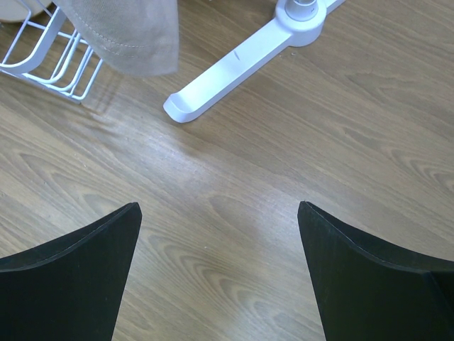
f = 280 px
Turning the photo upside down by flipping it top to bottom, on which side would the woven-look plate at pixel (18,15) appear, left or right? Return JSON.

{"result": "left"}

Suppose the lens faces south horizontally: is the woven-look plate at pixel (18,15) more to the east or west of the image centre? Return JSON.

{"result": "east"}

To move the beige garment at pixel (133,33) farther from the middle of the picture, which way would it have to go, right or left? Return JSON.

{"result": "left"}

